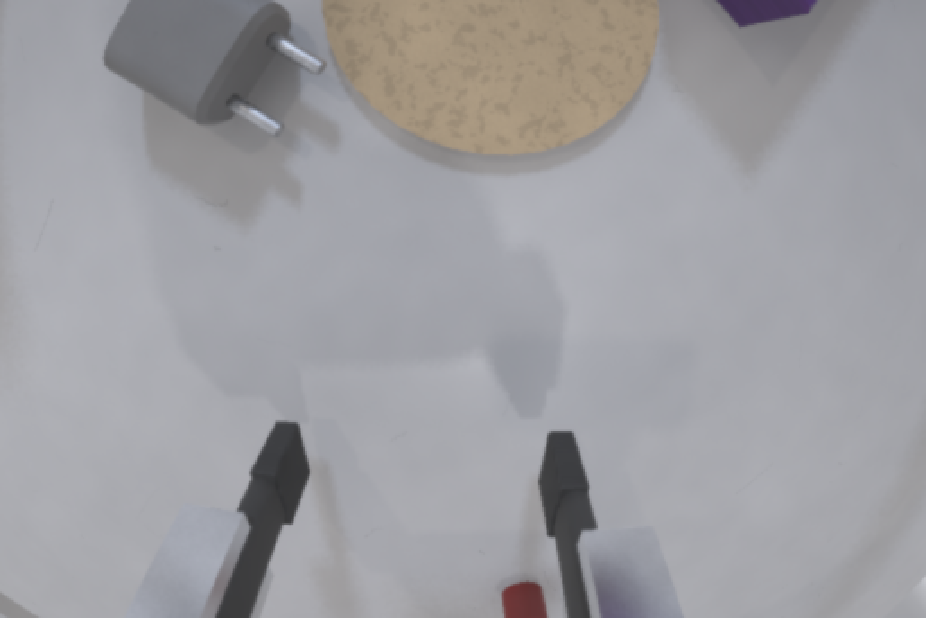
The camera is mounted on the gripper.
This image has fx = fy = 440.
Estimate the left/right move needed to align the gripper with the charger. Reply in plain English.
Maybe 4.9 cm left.
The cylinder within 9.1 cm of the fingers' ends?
no
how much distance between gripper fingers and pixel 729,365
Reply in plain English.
12.1 cm in a straight line.
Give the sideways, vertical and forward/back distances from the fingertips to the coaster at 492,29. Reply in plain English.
Move 1.9 cm right, 12.1 cm up and 2.3 cm forward.
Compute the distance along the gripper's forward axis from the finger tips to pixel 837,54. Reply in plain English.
Pixel 837,54: 3.7 cm.
